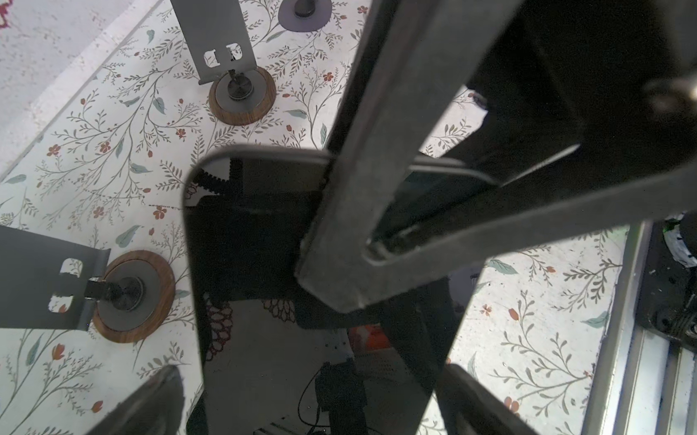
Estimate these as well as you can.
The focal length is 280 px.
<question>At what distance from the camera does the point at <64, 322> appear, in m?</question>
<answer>0.21</answer>
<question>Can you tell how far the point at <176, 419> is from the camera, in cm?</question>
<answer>8</answer>
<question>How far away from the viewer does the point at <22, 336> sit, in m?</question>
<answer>0.26</answer>
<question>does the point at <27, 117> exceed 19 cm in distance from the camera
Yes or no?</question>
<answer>Yes</answer>
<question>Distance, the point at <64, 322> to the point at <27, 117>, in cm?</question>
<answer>35</answer>
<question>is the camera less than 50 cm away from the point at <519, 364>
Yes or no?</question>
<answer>Yes</answer>
